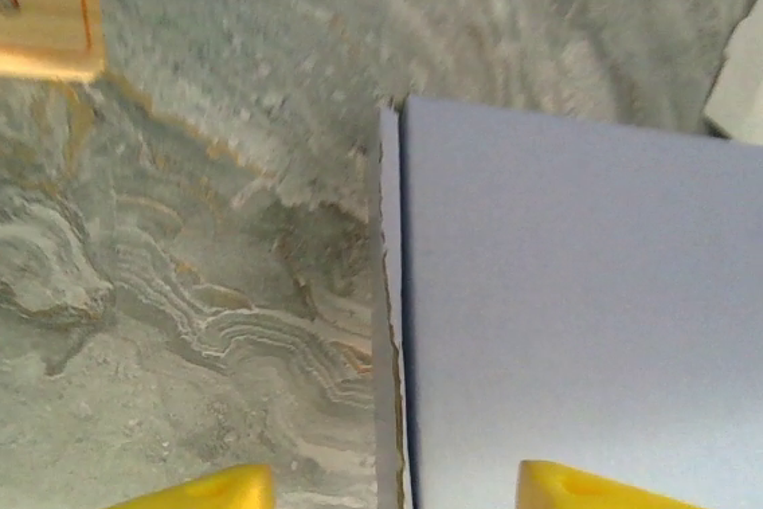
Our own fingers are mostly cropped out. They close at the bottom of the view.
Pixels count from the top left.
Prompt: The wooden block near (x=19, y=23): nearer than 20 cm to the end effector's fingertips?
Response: yes

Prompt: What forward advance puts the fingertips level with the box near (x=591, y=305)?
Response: 6.2 cm

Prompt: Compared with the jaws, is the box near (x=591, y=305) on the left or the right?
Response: right

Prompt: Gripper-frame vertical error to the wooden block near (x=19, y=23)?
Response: up by 7.5 cm

